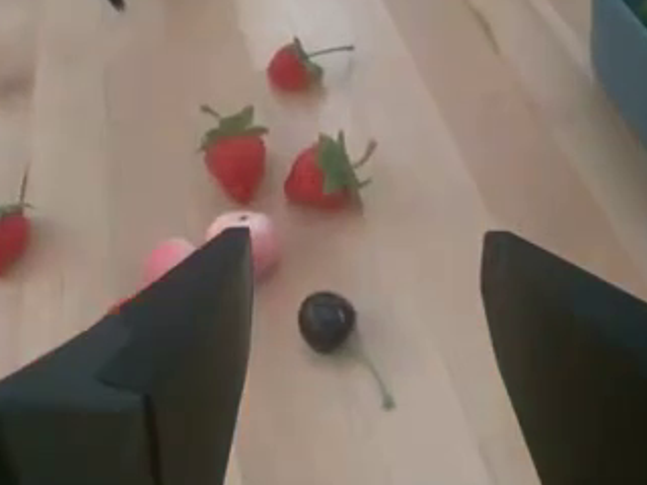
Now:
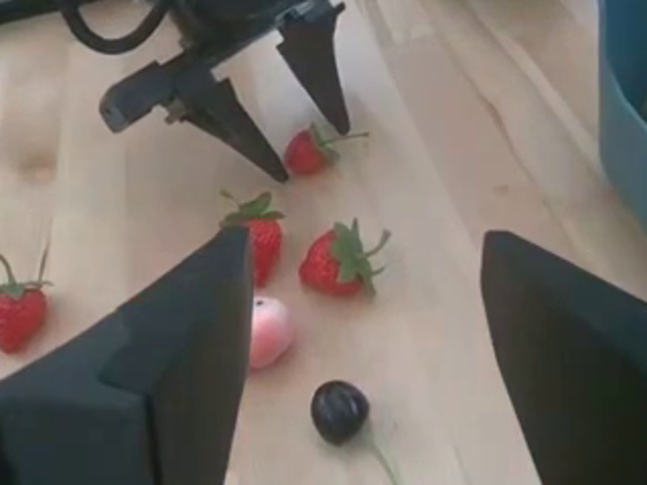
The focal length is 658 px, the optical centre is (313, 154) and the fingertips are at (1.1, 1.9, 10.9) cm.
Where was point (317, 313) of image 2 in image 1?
[303, 225]
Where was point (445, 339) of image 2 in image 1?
[433, 250]
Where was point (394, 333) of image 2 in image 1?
[382, 244]
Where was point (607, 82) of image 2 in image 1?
out of view
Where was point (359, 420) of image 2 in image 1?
[347, 329]
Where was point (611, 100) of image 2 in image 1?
[605, 0]
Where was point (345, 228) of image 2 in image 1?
[331, 140]
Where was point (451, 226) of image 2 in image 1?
[439, 137]
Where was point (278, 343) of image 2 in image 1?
[265, 259]
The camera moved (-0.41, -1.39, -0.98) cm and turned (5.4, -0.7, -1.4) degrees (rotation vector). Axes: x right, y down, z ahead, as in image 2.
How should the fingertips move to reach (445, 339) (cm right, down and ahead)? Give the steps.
In image 1: (433, 250)
Lens distortion: small, but there's too little parallax to triangulate reliably
Depth: about 31.6 cm
Right of the camera = (x - centre x) * depth / focal length = (445 - 313) * 31.6 / 658 = 6.3 cm
Down from the camera = (y - centre y) * depth / focal length = (339 - 154) * 31.6 / 658 = 8.9 cm
From the fingertips = (right, down, depth) - fingertips = (6.3, 8.9, 31.6) - (1.1, 1.9, 10.9) = (5.2, 7.0, 20.7) cm
If I closed now, would that point be between the fingertips? no
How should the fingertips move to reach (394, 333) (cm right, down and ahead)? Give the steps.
In image 1: (382, 244)
Lens distortion: small
Without the rotation = (382, 244) rotated by (-5.4, 0.7, 1.4) degrees = (388, 310)
Disparity in y = 310 - 333 = -23 px
Pixels from centre = 310 - 154 = 156 px
Depth = (focal length * move down - pixels from centre * move ahead) / disparity = (658 * (-1.39) - 156 * (-0.98)) / (-23) = (-914.62 - (-152.88)) / (-23) = -761.74 / (-23) = 33.1 cm
Right of the camera = (x - centre x) * depth / focal length = (394 - 313) * 33.1 / 658 = 4.1 cm
Down from the camera = (y - centre y) * depth / focal length = (333 - 154) * 33.1 / 658 = 9.0 cm
From the fingertips = (right, down, depth) - fingertips = (4.1, 9.0, 33.1) - (1.1, 1.9, 10.9) = (3.0, 7.1, 22.2) cm
If I closed now, would that point be between the fingertips? no
